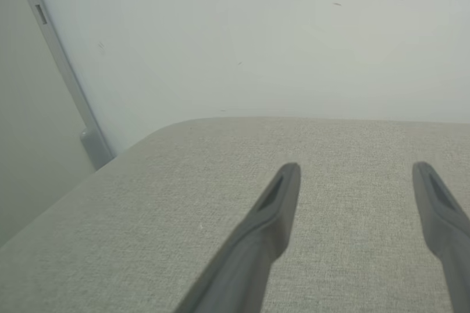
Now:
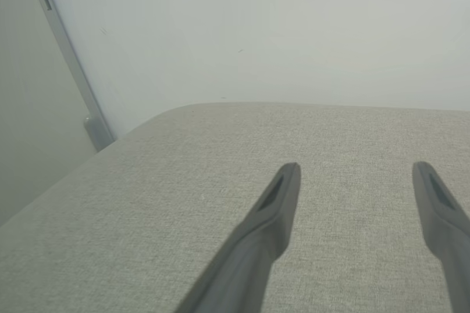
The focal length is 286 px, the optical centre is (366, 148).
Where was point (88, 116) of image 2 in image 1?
[84, 131]
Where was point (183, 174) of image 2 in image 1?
[181, 200]
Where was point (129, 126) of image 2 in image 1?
[128, 142]
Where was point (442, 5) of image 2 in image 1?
[444, 16]
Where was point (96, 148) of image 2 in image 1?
[94, 166]
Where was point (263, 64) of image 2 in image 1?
[263, 77]
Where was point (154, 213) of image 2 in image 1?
[150, 245]
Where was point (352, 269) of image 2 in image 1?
[361, 308]
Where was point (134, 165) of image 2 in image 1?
[130, 190]
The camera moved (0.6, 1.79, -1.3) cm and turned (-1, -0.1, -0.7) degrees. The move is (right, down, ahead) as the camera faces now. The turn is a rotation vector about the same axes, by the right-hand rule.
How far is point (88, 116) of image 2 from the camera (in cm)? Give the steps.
In image 1: (84, 131)
Lens distortion: too large to triangulate
Depth ~ 69.5 cm
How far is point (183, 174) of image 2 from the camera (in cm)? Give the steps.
In image 1: (181, 200)
Lens distortion: small
Without the rotation = (181, 200) rotated by (1, 0.1, 0.7) degrees = (182, 193)
Parallax in y = 193 - 174 = 19 px
Pixels from centre = 193 - 148 = 45 px
Depth = (focal length * move down - pixels from centre * move ahead) / parallax = (286 * 1.79 - 45 * (-1.3)) / 19 = (511.94 - (-58.5)) / 19 = 570.44 / 19 = 30.0 cm
